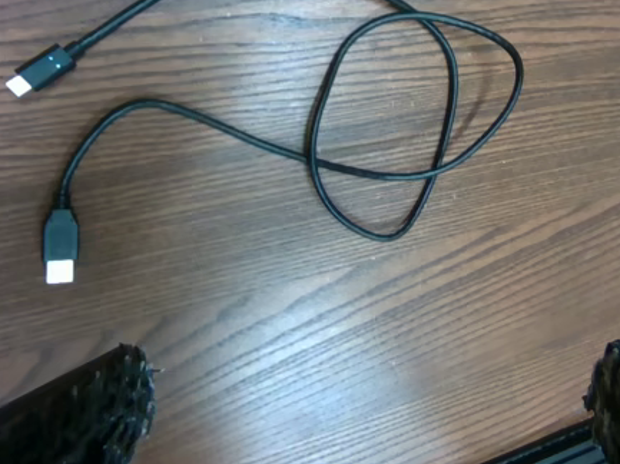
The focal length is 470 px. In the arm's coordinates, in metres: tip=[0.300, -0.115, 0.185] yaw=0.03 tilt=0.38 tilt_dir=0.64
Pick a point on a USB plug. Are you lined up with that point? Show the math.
USB plug: pixel (62, 228)
Where the gripper would land: (271, 189)
Error right in the image ~ -0.107 m
Error up in the image ~ -0.013 m
Image right, in the arm's axes = (cos(yaw), sin(yaw)) = (cos(0.03), sin(0.03)) = (1.000, 0.030)
Image up, in the arm's axes = (-sin(yaw), cos(yaw)) = (-0.030, 1.000)
Move = error right * image right + error up * image up = -0.107 * (1.000, 0.030) + (-0.013) * (-0.030, 1.000) = (-0.107, -0.016) m
Goal = tip + move = (0.300, -0.115) + (-0.107, -0.016) = (0.193, -0.131) m
Distance to move = sqrt((-0.107)**2 + (-0.016)**2) = 0.108 m
Lined up (within 0.02 m)? 0.108 >= 0.02, so no
